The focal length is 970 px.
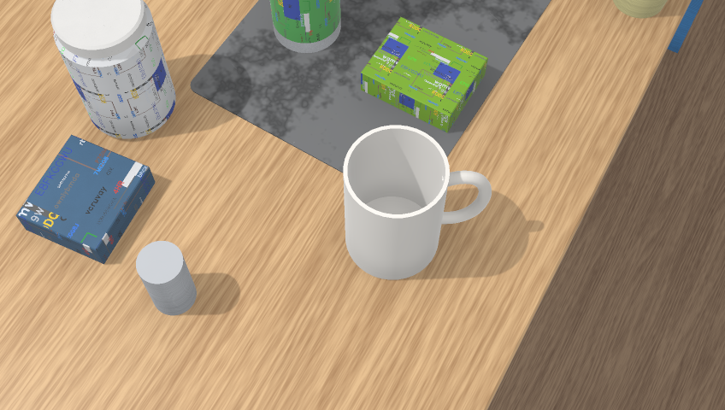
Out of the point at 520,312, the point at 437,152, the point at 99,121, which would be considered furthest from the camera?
the point at 99,121

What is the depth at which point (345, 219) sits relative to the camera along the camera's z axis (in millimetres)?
751

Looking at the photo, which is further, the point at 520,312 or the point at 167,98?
the point at 167,98

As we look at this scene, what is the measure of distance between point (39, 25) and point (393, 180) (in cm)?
37.2

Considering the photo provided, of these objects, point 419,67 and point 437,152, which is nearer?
point 437,152

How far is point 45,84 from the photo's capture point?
0.869 metres

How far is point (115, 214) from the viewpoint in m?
0.779

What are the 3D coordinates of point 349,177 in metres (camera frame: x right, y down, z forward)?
(-0.010, -0.021, 0.727)

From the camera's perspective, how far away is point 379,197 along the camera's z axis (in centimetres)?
81.1

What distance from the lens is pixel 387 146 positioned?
0.738m

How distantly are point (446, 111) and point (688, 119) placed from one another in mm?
1050

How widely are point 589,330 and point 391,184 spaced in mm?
861

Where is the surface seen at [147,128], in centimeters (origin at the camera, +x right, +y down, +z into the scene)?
(-18.4, -6.5, 83.1)

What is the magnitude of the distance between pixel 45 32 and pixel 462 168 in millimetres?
403

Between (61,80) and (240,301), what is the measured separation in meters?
0.273

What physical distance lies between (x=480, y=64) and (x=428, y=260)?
185 millimetres

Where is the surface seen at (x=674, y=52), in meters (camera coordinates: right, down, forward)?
(0.577, -0.283, 1.802)

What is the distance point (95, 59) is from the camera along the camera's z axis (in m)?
0.740

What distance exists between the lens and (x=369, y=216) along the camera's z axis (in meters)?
0.692

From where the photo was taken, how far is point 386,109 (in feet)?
2.808

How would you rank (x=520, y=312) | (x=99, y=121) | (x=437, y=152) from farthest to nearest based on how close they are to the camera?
(x=99, y=121) > (x=520, y=312) > (x=437, y=152)

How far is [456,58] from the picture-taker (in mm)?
847

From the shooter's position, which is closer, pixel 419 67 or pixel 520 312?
pixel 520 312
